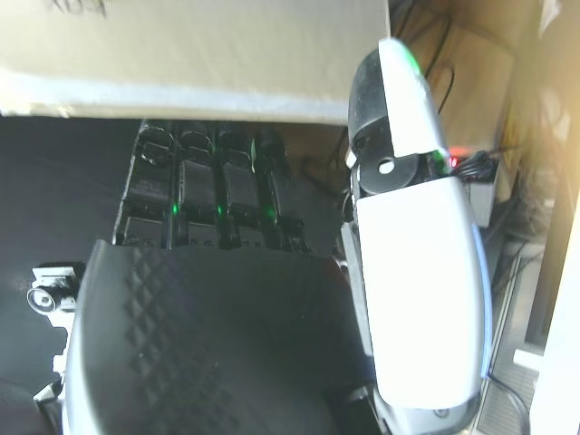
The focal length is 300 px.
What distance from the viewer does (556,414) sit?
1.680 feet

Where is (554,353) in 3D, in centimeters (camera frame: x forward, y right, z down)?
(54.4, 47.3, 21.4)

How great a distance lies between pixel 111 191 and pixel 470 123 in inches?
26.43

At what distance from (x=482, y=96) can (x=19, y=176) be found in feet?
2.62

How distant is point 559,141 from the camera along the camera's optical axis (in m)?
0.90

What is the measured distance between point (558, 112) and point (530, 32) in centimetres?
40.2

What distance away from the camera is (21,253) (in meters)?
0.49

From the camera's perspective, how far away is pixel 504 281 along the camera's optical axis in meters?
2.04

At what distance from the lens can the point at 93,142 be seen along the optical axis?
541 mm

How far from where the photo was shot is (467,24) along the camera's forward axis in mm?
575

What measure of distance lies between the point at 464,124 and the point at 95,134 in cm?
66.7

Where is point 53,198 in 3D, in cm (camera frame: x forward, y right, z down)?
(51.0, -42.5, -6.9)

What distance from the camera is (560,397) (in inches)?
20.26

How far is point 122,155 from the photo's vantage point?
57.4cm

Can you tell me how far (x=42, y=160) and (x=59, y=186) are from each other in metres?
0.05

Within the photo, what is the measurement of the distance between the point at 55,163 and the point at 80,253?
0.16m

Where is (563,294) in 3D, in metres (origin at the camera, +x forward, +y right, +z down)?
(0.554, 0.498, 0.104)

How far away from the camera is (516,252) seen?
201.9 cm
